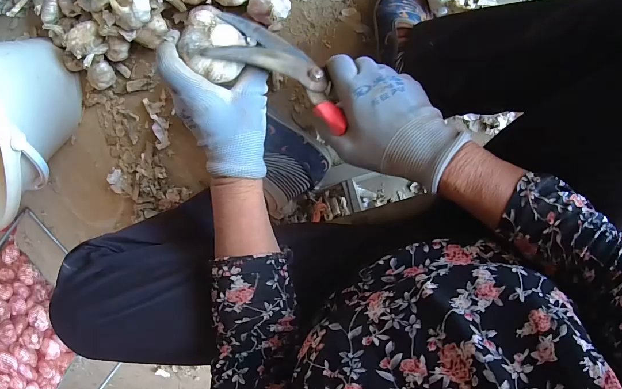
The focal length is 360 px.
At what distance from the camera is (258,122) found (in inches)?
11.95

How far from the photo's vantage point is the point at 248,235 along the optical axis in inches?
12.27

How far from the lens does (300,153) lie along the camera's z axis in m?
0.538

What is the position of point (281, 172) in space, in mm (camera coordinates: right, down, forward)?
(-42, -33, 518)

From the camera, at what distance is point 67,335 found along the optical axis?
33.0 centimetres

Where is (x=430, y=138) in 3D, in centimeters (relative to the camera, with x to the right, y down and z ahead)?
(9.4, -4.7, 26.9)

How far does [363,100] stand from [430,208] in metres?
0.197

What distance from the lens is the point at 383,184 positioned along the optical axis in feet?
2.101

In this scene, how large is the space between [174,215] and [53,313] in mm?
203

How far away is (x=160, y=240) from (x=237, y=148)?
16.5 cm

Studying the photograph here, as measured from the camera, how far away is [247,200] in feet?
1.021

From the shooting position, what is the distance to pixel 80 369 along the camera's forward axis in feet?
3.725

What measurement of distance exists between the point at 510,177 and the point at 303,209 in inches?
16.65

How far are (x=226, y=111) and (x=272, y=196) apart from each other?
24.1 centimetres

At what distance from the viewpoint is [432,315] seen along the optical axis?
0.696 ft

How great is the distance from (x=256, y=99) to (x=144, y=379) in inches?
47.33

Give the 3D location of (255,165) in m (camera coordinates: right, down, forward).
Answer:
(-0.049, -0.026, 0.315)

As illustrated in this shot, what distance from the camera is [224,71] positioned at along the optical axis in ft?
0.920
